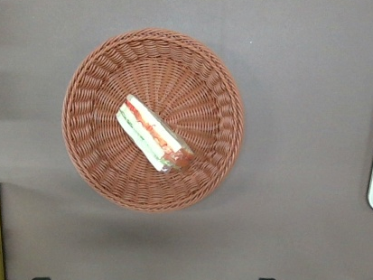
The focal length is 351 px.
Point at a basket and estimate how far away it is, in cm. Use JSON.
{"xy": [92, 144], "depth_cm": 60.6}
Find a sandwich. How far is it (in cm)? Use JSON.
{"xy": [154, 135], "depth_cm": 52.3}
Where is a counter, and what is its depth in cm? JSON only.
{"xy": [299, 23], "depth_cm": 58.2}
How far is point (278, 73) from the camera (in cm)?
60.0
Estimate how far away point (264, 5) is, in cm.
57.7
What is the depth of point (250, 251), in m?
0.668
